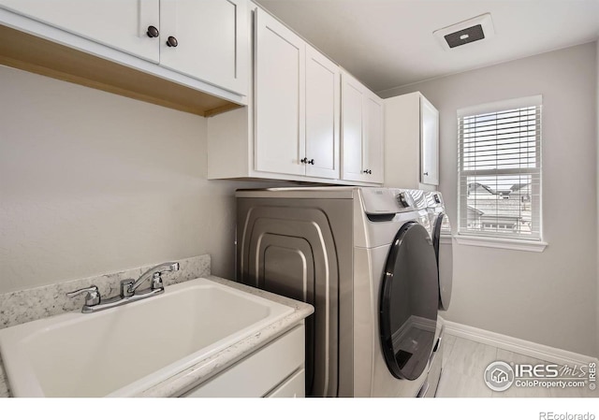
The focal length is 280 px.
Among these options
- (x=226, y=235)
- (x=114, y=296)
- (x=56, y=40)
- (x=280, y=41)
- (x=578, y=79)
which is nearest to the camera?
(x=56, y=40)

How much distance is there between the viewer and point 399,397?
1295 millimetres

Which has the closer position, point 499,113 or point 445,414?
point 445,414

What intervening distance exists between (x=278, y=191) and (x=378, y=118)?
1.44 meters

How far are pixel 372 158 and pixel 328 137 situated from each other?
67cm

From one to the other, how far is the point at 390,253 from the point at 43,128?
145 centimetres

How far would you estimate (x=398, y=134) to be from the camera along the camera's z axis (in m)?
2.41

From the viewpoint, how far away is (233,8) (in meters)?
1.19

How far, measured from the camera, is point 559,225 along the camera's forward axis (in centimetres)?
224

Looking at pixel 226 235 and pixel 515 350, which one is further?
pixel 515 350

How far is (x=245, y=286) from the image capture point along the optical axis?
134cm

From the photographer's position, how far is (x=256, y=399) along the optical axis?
772 mm

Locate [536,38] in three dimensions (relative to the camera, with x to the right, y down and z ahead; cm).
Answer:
(178, -128, 207)

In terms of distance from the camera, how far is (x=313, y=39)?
2066 millimetres

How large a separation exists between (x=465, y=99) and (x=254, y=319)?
2.74 m

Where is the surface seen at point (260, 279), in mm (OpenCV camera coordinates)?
(-210, 374, 1495)

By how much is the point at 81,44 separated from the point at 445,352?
3.06 metres

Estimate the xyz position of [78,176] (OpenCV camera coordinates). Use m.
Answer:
(-0.89, -0.14, 1.11)

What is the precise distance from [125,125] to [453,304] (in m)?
3.03

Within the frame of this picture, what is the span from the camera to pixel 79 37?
2.63 feet

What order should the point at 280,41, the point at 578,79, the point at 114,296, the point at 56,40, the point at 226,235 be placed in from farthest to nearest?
the point at 578,79 → the point at 226,235 → the point at 280,41 → the point at 114,296 → the point at 56,40

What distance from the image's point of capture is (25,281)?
3.29ft
